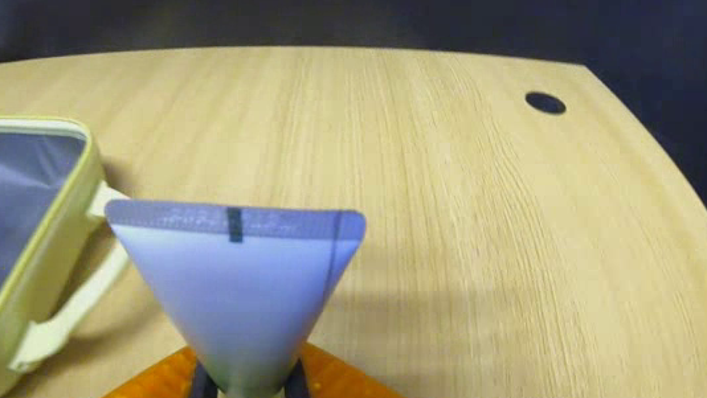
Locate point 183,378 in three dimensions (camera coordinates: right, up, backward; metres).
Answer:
(-0.047, -0.061, -0.112)

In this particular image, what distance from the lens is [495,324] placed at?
28.3 centimetres

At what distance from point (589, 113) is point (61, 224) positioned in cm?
59.2

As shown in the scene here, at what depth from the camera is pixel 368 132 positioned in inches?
17.41

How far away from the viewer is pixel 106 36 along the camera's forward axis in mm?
555

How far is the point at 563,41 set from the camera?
56.5 cm

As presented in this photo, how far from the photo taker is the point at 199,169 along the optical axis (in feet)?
1.264

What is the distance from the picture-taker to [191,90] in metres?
0.496

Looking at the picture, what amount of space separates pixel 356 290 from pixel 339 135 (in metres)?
0.199

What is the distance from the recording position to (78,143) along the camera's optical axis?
30.8 cm

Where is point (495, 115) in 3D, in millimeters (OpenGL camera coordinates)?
(169, 106, -483)

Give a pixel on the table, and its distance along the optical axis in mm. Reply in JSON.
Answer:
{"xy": [450, 206], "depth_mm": 369}

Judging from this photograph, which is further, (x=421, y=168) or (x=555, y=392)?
(x=421, y=168)

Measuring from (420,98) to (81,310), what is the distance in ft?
1.409

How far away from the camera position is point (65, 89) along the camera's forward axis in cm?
50.0

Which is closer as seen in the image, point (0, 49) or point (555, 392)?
point (555, 392)

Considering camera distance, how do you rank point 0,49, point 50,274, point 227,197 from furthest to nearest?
point 0,49 → point 227,197 → point 50,274

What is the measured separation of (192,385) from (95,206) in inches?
8.95
